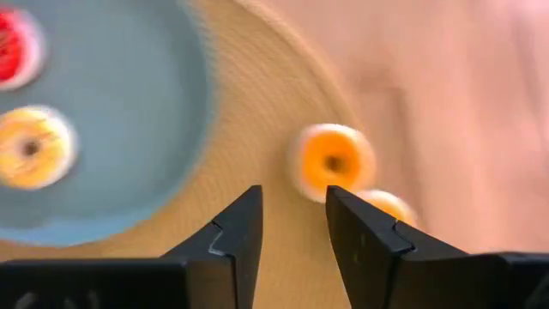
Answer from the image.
Input: Is the orange-iced toy donut at (37, 132) less or more of a hazard to an arm working on the left side of the view than to one on the right?
Output: more
Input: Annotating this image, I draw a line starting at the gripper and ending at the red-iced donut at (21, 39). Does it head right or left?
Output: left
